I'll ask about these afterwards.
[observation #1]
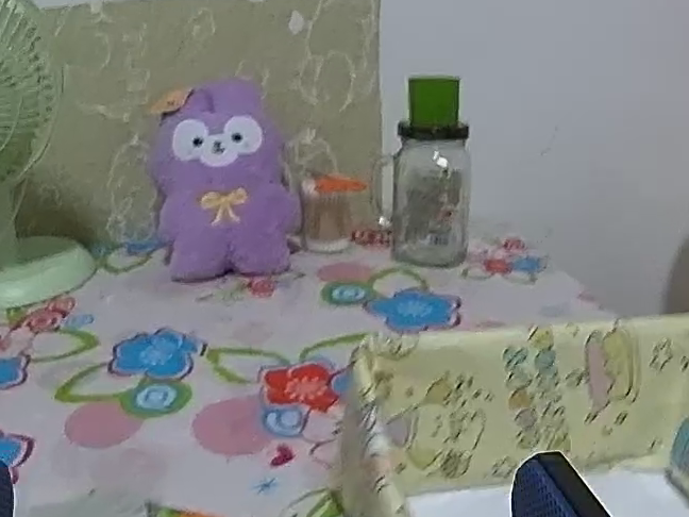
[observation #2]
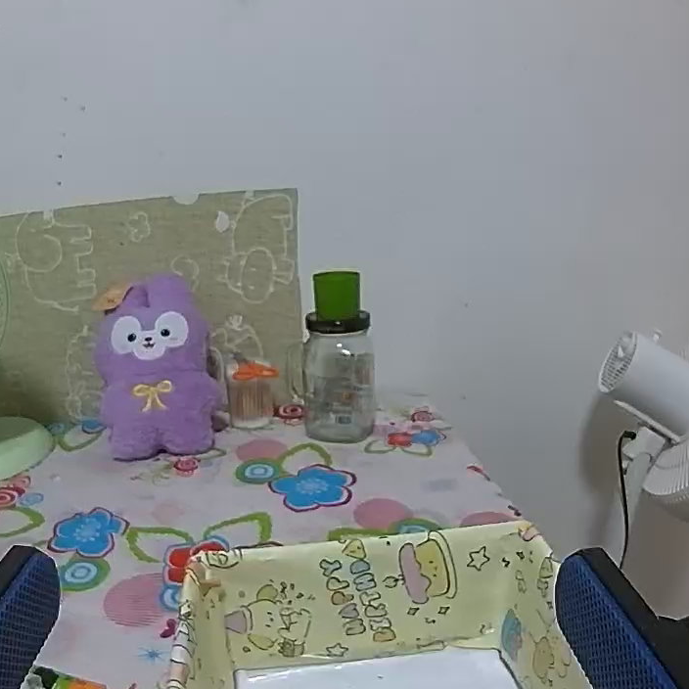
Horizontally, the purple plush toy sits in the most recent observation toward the left.
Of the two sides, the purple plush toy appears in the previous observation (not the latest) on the left.
